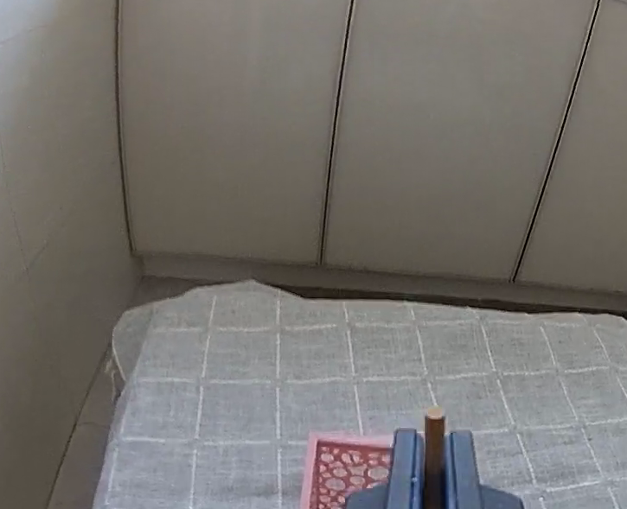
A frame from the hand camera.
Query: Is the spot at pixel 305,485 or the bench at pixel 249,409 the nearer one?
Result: The spot at pixel 305,485 is closer.
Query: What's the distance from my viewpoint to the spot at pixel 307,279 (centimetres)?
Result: Around 104.7 centimetres.
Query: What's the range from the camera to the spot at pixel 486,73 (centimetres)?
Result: The camera is 82.8 centimetres from the spot at pixel 486,73.
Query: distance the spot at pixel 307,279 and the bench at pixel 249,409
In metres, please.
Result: The distance is about 0.598 metres.
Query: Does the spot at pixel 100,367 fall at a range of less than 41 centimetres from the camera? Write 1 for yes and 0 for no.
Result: 0
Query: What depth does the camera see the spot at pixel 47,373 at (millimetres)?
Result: 726 millimetres, roughly.
